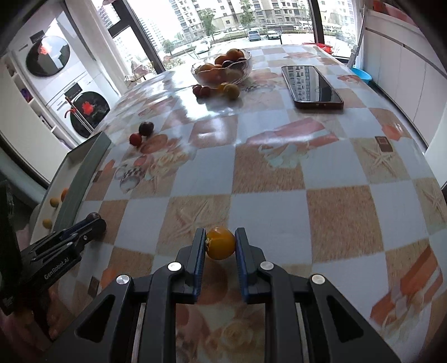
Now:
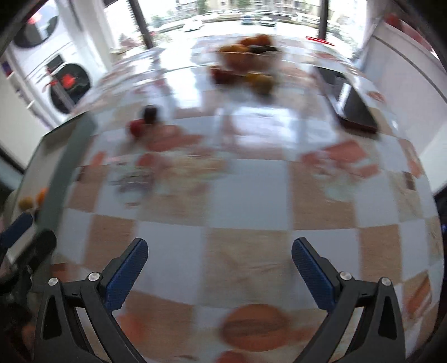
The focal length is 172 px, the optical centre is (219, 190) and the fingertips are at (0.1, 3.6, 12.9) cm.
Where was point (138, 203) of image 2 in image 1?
[132, 188]
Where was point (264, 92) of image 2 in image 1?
[232, 98]
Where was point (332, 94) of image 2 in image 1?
[294, 85]
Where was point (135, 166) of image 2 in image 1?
[134, 165]
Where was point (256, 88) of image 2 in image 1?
[226, 96]
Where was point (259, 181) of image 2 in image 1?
[211, 161]
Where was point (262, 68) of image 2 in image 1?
[234, 78]
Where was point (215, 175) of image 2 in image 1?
[181, 163]
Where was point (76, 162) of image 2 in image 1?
[94, 169]
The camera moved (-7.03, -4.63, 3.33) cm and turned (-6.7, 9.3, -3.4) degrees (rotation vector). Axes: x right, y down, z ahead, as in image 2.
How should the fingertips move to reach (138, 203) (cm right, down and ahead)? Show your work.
Same point in image 1: (132, 188)
Lens distortion: too large to triangulate
Estimated depth ≈ 15.3 cm
Right of the camera ≈ -7.7 cm
Down from the camera ≈ 1.2 cm
Offset = (right, down, depth) - fingertips = (-7.7, 1.2, 15.3) - (0.1, 3.6, 12.9) = (-7.8, -2.4, 2.4) cm
Would closing now pinch that exact spot? no
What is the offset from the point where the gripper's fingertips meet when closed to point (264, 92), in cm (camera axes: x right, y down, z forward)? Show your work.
Same point in image 1: (232, 98)
Lens distortion: too large to triangulate
Estimated depth ≈ 19.1 cm
Right of the camera ≈ 5.9 cm
Down from the camera ≈ -12.7 cm
Offset = (right, down, depth) - fingertips = (5.9, -12.7, 19.1) - (0.1, 3.6, 12.9) = (5.8, -16.3, 6.2) cm
Would closing now pinch that exact spot? no
